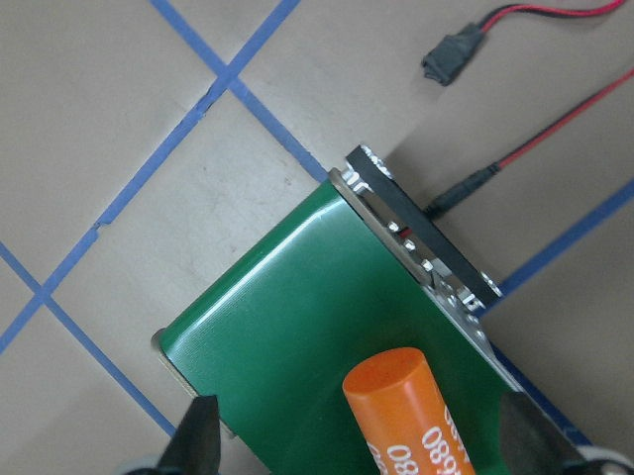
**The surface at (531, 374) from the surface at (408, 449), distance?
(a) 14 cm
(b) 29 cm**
(a)

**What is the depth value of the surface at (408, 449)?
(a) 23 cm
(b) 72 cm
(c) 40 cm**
(a)

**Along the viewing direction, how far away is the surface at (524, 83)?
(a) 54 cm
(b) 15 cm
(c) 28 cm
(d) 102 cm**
(c)

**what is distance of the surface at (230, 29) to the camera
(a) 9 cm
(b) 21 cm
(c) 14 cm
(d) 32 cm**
(d)

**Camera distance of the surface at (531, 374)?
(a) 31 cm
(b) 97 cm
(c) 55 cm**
(a)

